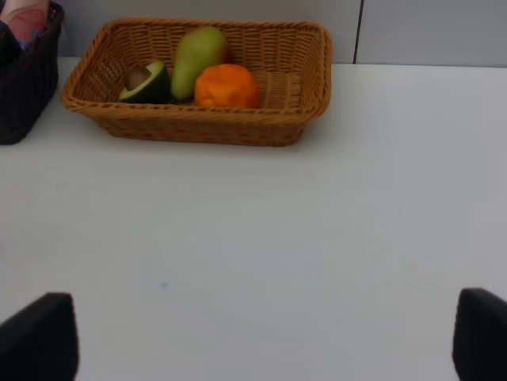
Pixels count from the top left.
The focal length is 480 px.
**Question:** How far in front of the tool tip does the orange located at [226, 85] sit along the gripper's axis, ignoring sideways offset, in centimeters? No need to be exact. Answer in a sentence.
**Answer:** Along the tool axis, the orange located at [226, 85] sits beyond the tool tip by 44cm.

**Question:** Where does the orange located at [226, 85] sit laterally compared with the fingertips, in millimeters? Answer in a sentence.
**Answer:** The sideways correction needed to align the end effector with the orange located at [226, 85] is 31mm to the left.

